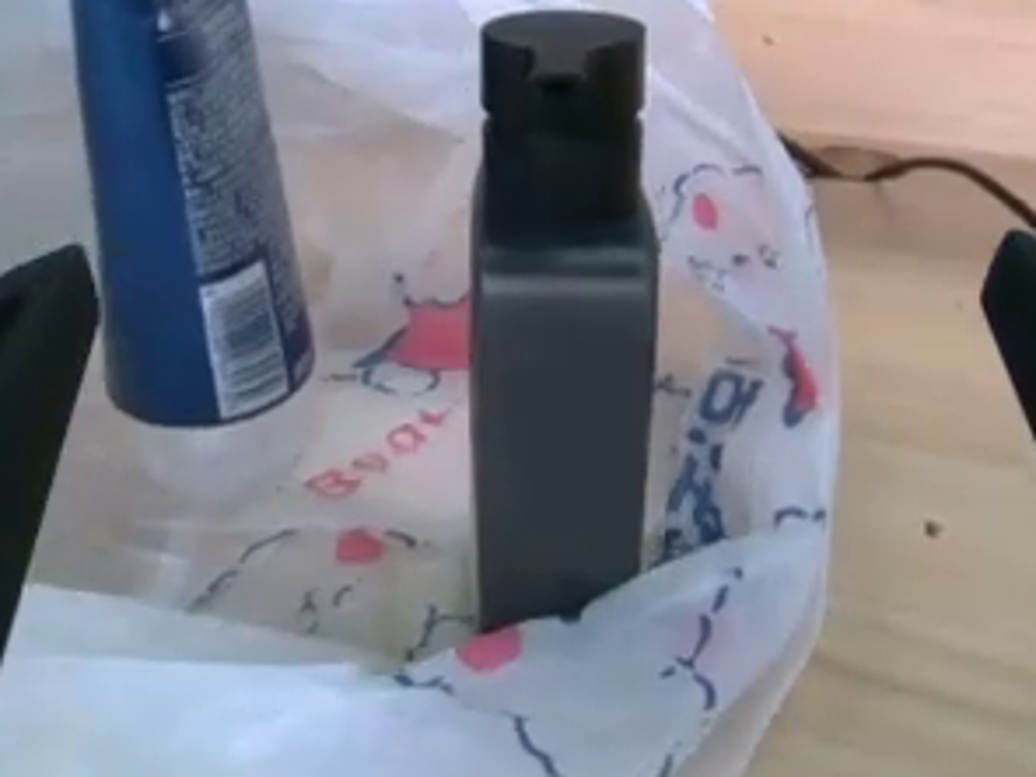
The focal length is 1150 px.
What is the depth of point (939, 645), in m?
0.268
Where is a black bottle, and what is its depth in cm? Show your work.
Position in the image: (565, 232)
Endpoints: (558, 615), (570, 13)
Size in the image = sqrt((570 - 558)**2 + (615 - 13)**2) = 602 px
Actual size ~ 12.2 cm
Depth = focal length * actual size / size in the image = 1150 * 12.2 / 602 = 23.3 cm
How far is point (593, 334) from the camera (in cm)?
21.2
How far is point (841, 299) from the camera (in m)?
0.414
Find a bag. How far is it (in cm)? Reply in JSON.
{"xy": [271, 740], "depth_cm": 21.1}
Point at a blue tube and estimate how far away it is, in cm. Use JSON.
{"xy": [208, 330], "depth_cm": 28.1}
